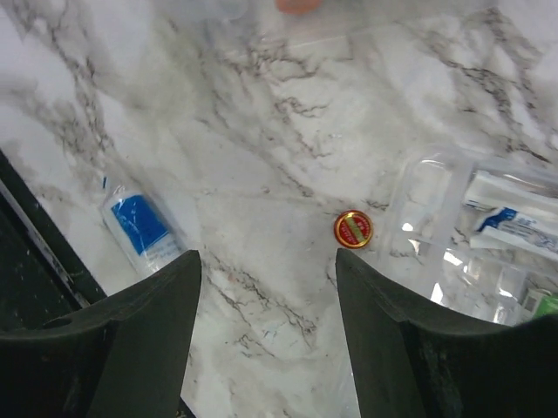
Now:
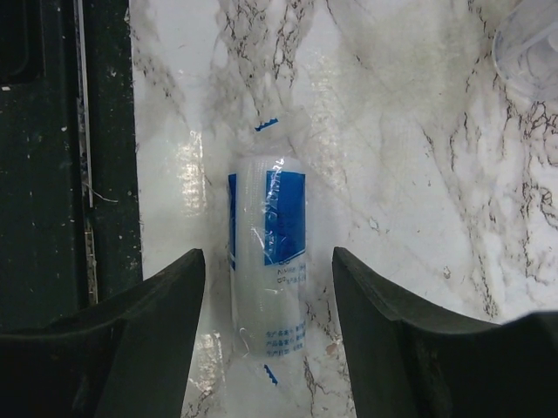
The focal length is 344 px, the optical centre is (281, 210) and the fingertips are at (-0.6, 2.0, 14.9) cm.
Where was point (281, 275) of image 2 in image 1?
[151, 255]
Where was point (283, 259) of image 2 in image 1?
[147, 246]
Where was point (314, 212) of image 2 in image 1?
[169, 206]
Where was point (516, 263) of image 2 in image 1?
[303, 154]
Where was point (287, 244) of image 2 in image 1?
[147, 236]
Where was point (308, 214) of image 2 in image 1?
[164, 210]
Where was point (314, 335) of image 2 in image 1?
[216, 276]
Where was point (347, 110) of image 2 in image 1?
[150, 139]
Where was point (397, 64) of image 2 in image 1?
[158, 93]
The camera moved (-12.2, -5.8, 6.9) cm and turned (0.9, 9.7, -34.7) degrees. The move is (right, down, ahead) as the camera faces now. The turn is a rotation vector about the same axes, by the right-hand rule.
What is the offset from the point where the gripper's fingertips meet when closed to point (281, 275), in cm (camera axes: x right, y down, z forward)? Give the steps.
In image 1: (151, 255)
Lens distortion: small
With the camera's turn undone = (151, 255) rotated by (-0.9, -9.7, 34.7) degrees = (78, 157)
Parallax in x = 78 - 281 = -203 px
Pixels from centre = 78 - 281 = -203 px
Depth = (focal length · move right - pixels from centre · move ahead) / parallax = (344 · (-12.2) - (-203) · 6.9) / (-203) = (-4196.8 - (-1400.7)) / (-203) = -2796.1 / (-203) = 13.8 cm
Right of the camera = (x - centre x) · depth / focal length = (281 - 281) · 13.8 / 344 = 0.0 cm
Down from the camera = (y - centre y) · depth / focal length = (275 - 210) · 13.8 / 344 = 2.6 cm
Offset = (right, down, depth) - fingertips = (0.0, 2.6, 13.8) - (-0.6, 2.0, 14.9) = (0.6, 0.6, -1.1) cm
Would the fingertips close on that exact spot? yes
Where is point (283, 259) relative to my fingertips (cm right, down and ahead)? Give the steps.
In image 1: (147, 246)
Lens distortion: small
With the camera's turn undone = (147, 246) rotated by (-0.9, -9.7, 34.7) degrees = (80, 146)
Parallax in x = 80 - 283 = -203 px
Pixels from centre = 80 - 281 = -201 px
Depth = (focal length · move right - pixels from centre · move ahead) / parallax = (344 · (-12.2) - (-201) · 6.9) / (-203) = (-4196.8 - (-1386.9)) / (-203) = -2809.9 / (-203) = 13.8 cm
Right of the camera = (x - centre x) · depth / focal length = (283 - 281) · 13.8 / 344 = 0.1 cm
Down from the camera = (y - centre y) · depth / focal length = (259 - 210) · 13.8 / 344 = 2.0 cm
Offset = (right, down, depth) - fingertips = (0.1, 2.0, 13.8) - (-0.6, 2.0, 14.9) = (0.7, 0.0, -1.1) cm
Would the fingertips close on that exact spot? yes
